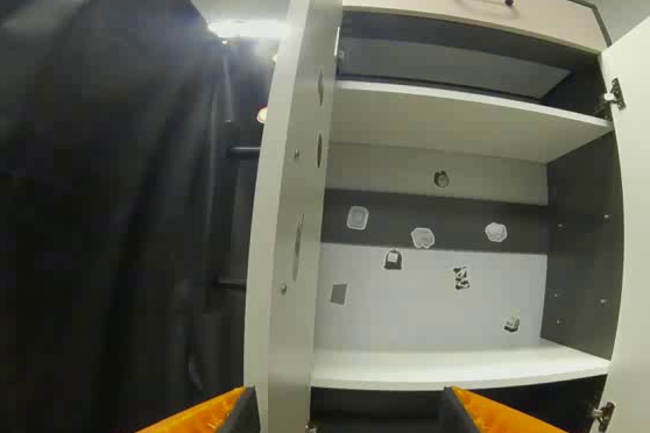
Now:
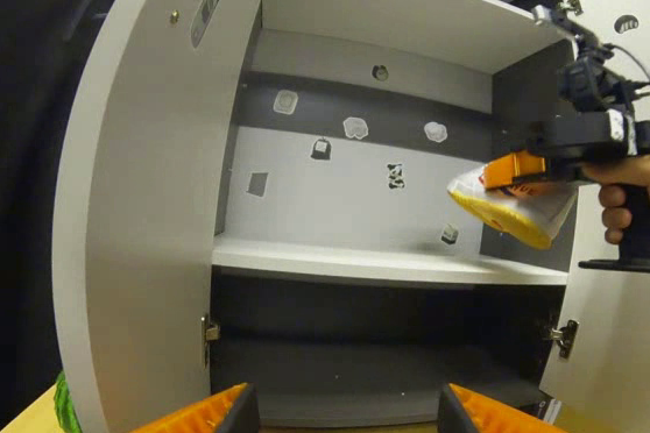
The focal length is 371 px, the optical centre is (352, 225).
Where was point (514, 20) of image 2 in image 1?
[562, 122]
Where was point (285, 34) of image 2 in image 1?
[352, 146]
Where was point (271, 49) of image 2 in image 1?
[342, 165]
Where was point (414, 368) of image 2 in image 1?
out of view
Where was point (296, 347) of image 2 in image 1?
[377, 430]
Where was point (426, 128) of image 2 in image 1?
[487, 230]
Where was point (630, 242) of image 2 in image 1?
moved
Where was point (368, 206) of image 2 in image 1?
[437, 309]
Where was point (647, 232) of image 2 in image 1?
moved
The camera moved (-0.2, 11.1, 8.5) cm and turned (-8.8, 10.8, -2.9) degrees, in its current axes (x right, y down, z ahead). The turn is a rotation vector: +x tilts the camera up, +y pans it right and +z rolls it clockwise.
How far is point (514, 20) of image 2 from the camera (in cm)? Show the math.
Same point in image 1: (562, 122)
Lens distortion: too large to triangulate
Depth by eye ≈ 48.3 cm
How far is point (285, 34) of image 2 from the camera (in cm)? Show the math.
Same point in image 1: (352, 146)
Lens distortion: too large to triangulate
Depth by eye ≈ 58.9 cm
